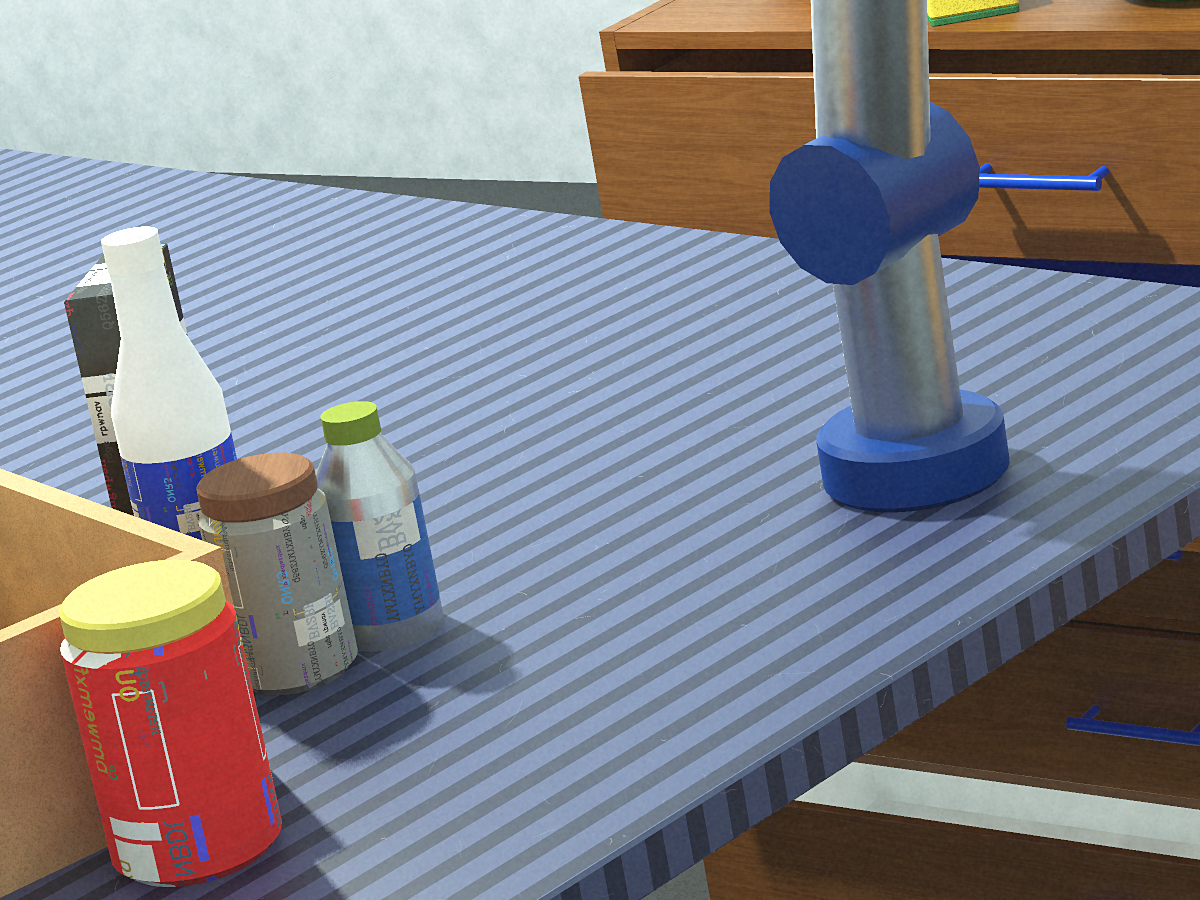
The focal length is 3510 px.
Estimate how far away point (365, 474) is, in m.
1.83
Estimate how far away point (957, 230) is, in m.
2.79
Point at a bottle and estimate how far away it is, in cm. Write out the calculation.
Pixel: (378, 531)
Edge pixels: (348, 403), (406, 645)
Apparent size = sqrt((406 - 348)**2 + (645 - 403)**2) = 249 px
Real size ~ 13.2 cm
Distance from the camera = focal length * real size / apparent size = 3510 * 13.2 / 249 = 186.1 cm
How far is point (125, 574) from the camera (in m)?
1.64
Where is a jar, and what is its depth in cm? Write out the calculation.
Pixel: (169, 723)
Edge pixels: (132, 565), (208, 881)
Apparent size = sqrt((208 - 132)**2 + (881 - 565)**2) = 325 px
Real size ~ 15.1 cm
Distance from the camera = focal length * real size / apparent size = 3510 * 15.1 / 325 = 163.1 cm
